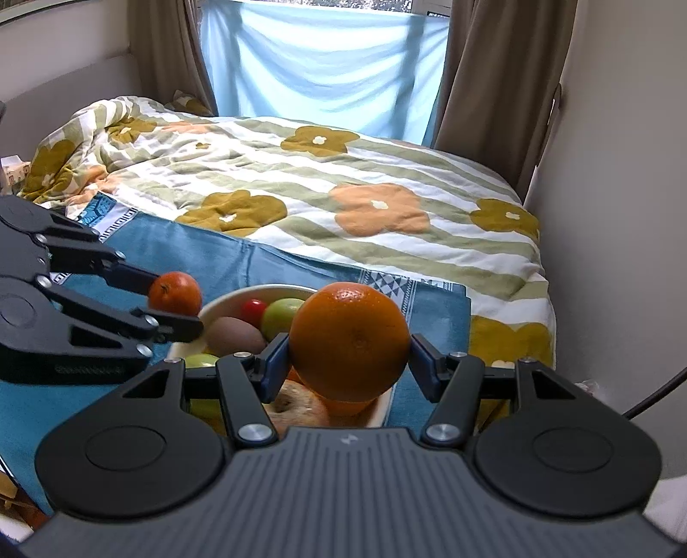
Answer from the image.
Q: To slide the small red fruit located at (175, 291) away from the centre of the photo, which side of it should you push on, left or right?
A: Right.
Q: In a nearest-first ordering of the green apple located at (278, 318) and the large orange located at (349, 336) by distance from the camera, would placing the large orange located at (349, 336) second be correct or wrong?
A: Wrong.
